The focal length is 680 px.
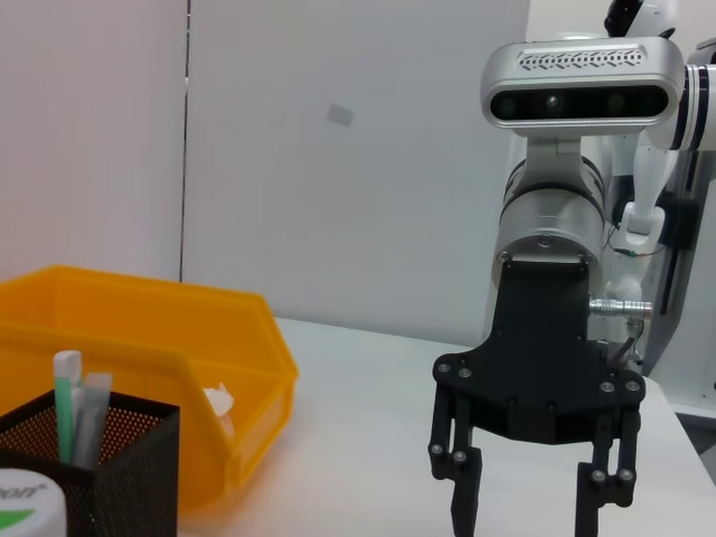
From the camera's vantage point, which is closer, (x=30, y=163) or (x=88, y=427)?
(x=88, y=427)

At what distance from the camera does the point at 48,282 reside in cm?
55.4

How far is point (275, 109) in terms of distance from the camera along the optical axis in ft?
2.76

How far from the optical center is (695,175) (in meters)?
1.92

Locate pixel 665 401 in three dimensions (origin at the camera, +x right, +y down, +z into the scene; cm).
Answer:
(32.5, 13.5, 71.1)

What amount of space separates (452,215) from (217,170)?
303mm

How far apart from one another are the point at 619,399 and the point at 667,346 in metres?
1.88

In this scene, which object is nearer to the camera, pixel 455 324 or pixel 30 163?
pixel 30 163

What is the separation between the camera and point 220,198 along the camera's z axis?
87.8 centimetres

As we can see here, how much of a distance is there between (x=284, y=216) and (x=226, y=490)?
19.23 inches

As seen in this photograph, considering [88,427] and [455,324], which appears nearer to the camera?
[88,427]

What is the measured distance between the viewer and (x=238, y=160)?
0.86 metres

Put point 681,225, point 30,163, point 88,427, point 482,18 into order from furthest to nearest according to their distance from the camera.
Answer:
1. point 681,225
2. point 482,18
3. point 30,163
4. point 88,427

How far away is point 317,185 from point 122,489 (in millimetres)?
579

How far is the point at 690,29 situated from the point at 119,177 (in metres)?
2.11

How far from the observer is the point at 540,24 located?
243.8cm

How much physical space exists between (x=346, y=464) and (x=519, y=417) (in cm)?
25.9

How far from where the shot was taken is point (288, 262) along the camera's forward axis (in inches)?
34.62

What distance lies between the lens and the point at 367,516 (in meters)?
0.46

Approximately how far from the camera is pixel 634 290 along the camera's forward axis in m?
1.80

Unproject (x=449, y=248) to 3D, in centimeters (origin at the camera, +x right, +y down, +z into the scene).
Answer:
(12.2, -2.7, 83.8)

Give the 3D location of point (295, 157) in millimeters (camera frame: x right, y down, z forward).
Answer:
(-68, -142, 850)

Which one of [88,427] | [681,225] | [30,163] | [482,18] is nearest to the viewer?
[88,427]
